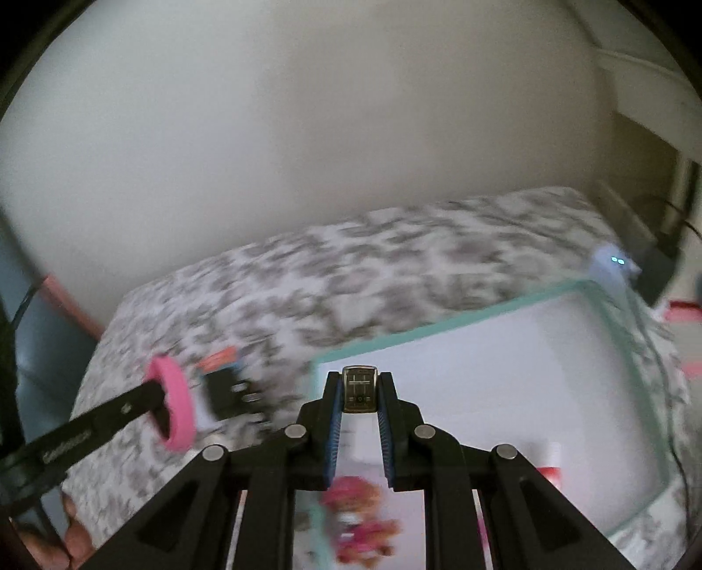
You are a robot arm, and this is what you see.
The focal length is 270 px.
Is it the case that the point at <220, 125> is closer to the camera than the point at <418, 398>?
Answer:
nope
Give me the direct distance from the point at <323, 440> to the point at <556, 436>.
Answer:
approximately 20.5 centimetres
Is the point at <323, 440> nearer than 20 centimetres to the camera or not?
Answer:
yep
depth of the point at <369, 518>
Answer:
approximately 15.2 centimetres
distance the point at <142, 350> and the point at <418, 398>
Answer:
approximately 54.6 centimetres
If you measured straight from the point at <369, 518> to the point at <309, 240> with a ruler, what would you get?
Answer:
approximately 40.4 centimetres
